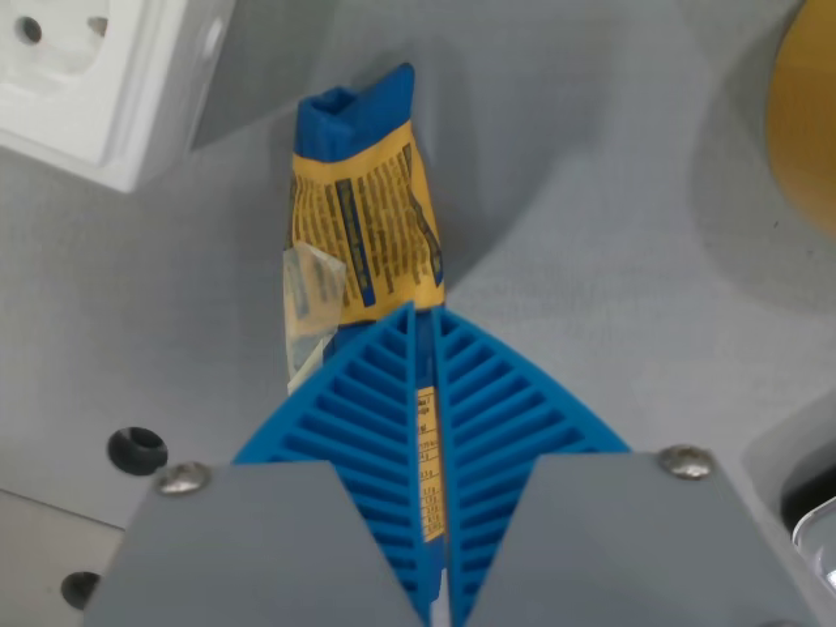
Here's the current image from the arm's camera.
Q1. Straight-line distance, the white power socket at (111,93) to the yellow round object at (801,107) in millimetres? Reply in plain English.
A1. ~151 millimeters

